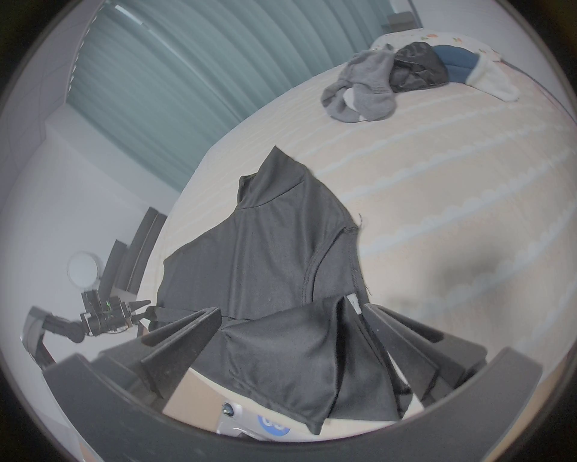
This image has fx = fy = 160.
Prompt: Less than 1 m between the lens and pixel x=180, y=240?
Response: yes

Prompt: Less than 4 m between the lens and pixel x=150, y=225?
Response: yes

Prompt: Less than 0.9 m between the lens and pixel x=255, y=160?
Response: yes

Prompt: Less than 0.096 m between the lens and pixel x=365, y=140?
Response: no

Prompt: Less than 0.2 m between the lens and pixel x=425, y=238?
Response: yes

Prompt: Less than 0.4 m between the lens and pixel x=267, y=309?
Response: yes

Prompt: Check whether the distance from the camera to pixel x=394, y=204 is below 0.08 m.
Response: no

